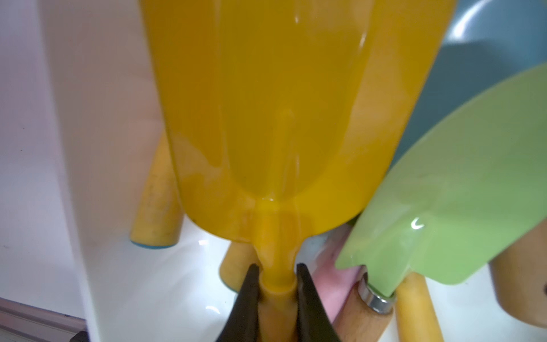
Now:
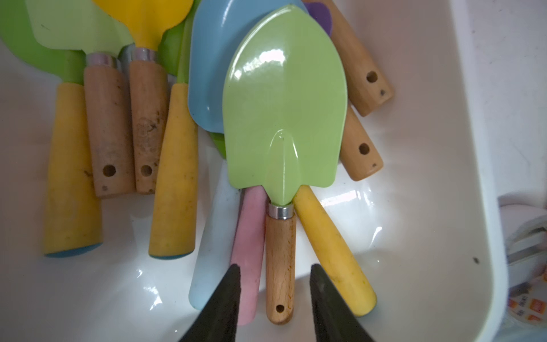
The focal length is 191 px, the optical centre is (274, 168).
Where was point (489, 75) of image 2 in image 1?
out of view
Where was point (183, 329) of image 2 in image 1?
hidden
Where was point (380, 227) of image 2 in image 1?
out of view
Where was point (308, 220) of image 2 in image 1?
[404, 318]
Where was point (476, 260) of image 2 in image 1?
out of view
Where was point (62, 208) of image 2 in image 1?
[156, 199]
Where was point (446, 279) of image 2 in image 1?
out of view
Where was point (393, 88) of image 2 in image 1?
out of view
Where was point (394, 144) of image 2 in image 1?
out of view
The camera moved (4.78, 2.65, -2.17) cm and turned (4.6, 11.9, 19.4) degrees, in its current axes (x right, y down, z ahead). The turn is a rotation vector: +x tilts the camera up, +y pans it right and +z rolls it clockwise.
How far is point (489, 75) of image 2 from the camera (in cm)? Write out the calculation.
In image 1: out of view, so can't triangulate
Estimated depth ≈ 15.0 cm
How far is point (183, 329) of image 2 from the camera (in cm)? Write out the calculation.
In image 1: hidden, so can't triangulate
Estimated depth ≈ 15.4 cm
